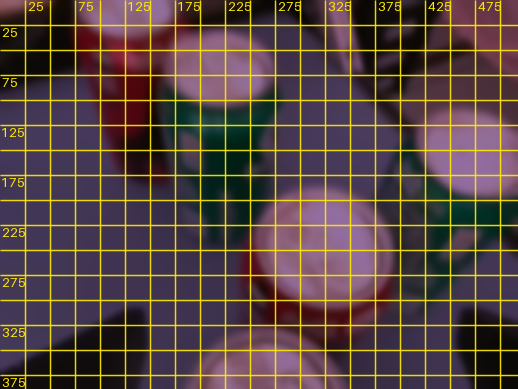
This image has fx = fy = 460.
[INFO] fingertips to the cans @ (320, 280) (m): 0.07
